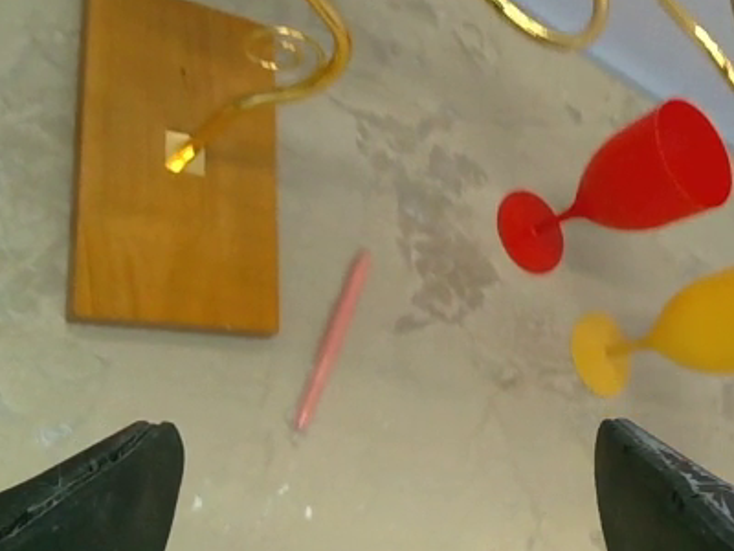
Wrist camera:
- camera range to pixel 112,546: 12 cm
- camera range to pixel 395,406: 54 cm
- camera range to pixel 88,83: 46 cm
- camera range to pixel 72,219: 44 cm
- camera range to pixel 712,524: 9 cm
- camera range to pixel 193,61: 50 cm
